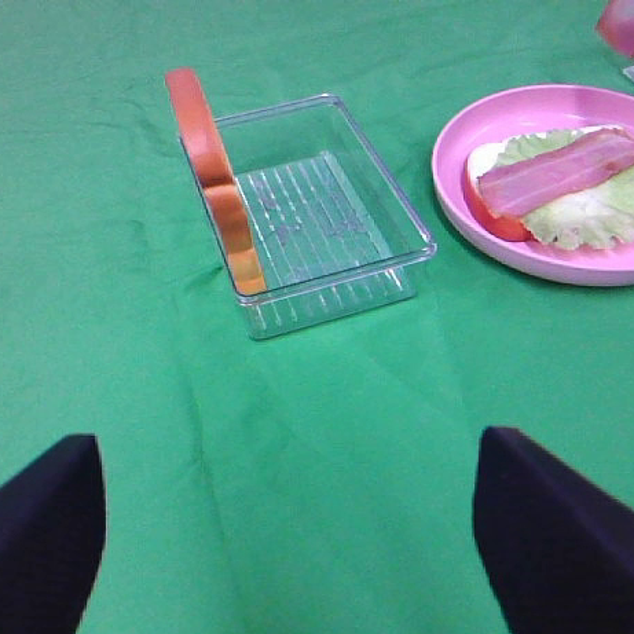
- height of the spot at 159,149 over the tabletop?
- around 0 mm
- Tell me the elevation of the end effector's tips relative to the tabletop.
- around 243 mm
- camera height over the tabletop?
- around 355 mm
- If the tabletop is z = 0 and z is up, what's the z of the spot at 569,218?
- around 27 mm
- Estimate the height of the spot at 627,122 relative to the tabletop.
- around 20 mm
